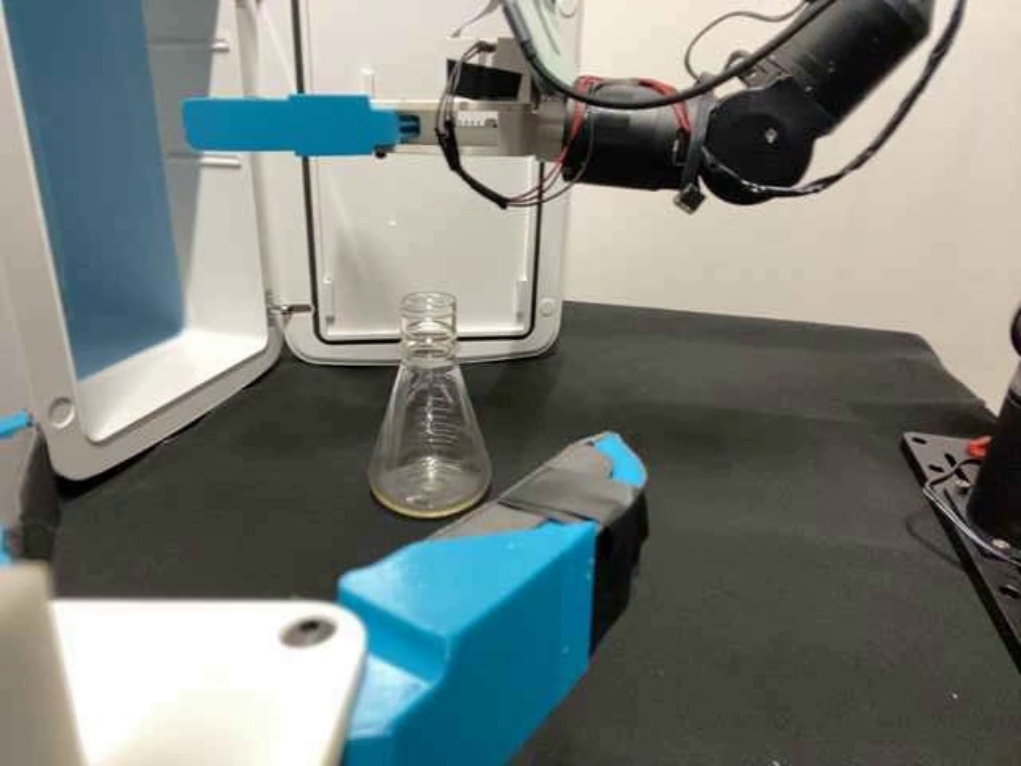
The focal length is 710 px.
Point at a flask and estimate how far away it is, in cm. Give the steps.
Position in the image: (431, 471)
Endpoints: (429, 292), (429, 516)
Size in pixels = 516 - 292 = 224 px
Real size ≈ 13.7 cm
Distance = focal length × real size / size in pixels = 710 × 13.7 / 224 = 43.4 cm
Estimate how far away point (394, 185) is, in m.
0.63
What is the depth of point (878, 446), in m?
0.56
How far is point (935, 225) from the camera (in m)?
0.79
